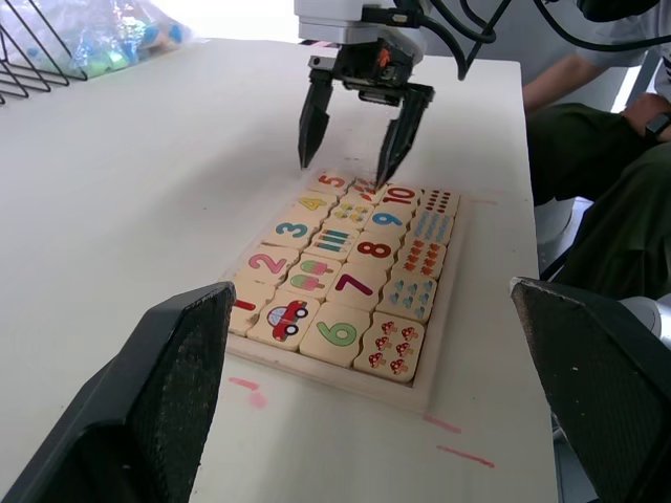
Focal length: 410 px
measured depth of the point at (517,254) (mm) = 271
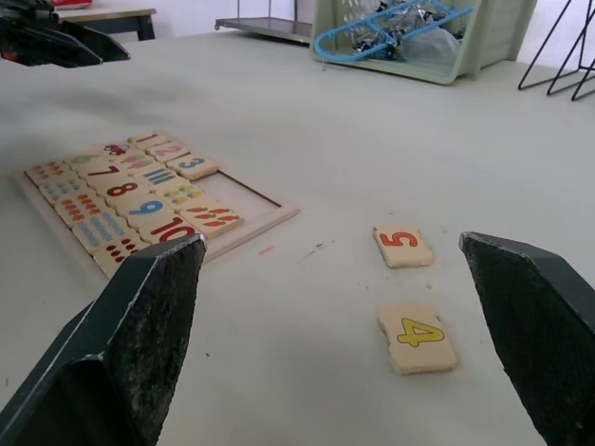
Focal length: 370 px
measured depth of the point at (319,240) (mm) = 226
